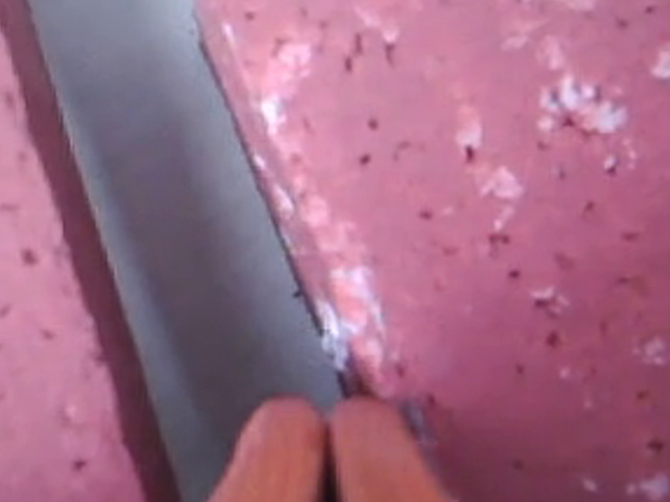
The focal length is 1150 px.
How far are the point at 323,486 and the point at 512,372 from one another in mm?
28

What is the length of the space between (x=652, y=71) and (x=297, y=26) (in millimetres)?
38

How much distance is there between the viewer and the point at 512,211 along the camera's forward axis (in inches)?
4.68

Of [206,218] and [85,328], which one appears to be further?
[206,218]

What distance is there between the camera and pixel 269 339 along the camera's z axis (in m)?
0.169

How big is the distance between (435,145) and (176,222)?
6.0 centimetres

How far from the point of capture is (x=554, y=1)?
12.1 cm

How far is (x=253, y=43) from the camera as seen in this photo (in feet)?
0.390

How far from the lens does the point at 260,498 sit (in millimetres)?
95

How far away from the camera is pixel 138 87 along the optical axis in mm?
169

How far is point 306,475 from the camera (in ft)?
0.324

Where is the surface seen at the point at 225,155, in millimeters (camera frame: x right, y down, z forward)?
(-16, -14, 170)

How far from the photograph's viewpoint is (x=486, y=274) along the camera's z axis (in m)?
0.118

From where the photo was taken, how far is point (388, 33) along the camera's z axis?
120 mm

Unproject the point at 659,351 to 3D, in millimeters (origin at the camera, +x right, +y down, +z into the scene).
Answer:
(33, 10, 119)

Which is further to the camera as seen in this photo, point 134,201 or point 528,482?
point 134,201

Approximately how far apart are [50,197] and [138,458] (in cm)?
2.9

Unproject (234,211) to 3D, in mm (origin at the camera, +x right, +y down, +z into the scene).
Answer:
(-15, -6, 170)
